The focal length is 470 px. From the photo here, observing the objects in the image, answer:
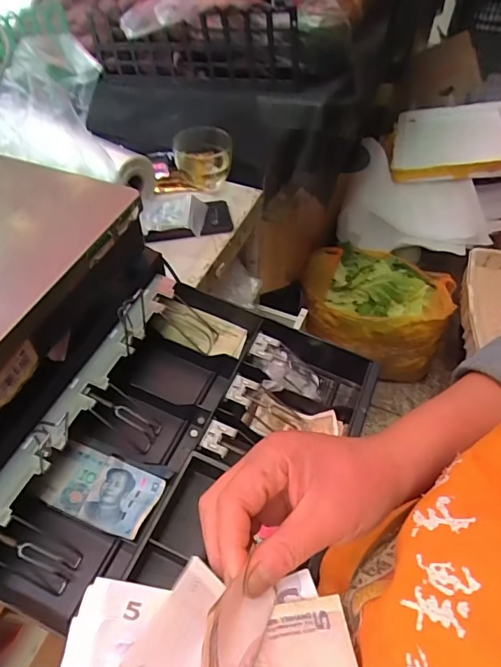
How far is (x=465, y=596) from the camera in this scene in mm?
188

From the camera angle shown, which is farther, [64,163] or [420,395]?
[420,395]

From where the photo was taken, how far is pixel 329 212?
4.555 ft

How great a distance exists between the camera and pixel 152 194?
31.22 inches

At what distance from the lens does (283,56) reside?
2.348 feet

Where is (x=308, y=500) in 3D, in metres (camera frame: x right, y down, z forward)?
(0.030, 0.087, 0.242)

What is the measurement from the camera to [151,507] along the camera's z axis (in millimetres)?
468

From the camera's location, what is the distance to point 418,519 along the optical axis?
0.226 m

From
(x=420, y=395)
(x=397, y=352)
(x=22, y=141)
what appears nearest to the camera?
(x=22, y=141)

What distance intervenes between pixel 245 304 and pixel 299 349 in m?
0.308

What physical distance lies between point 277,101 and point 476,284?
0.957m

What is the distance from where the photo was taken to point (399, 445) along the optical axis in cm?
27.9

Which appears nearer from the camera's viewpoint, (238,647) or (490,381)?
(238,647)

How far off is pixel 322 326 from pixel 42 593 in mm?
1148

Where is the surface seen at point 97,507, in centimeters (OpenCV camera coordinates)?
(-15.4, 17.5, 46.9)

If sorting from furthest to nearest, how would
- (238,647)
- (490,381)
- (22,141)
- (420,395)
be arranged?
1. (420,395)
2. (22,141)
3. (490,381)
4. (238,647)

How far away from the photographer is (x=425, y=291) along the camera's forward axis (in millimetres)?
1462

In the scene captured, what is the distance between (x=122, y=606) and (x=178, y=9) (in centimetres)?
78.9

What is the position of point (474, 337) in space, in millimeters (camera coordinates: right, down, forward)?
(624, 11, 1293)

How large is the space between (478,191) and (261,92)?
4.212 ft

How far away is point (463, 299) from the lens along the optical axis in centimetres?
141.6

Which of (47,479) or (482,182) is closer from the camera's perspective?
(47,479)

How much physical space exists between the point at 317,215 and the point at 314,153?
0.435 m
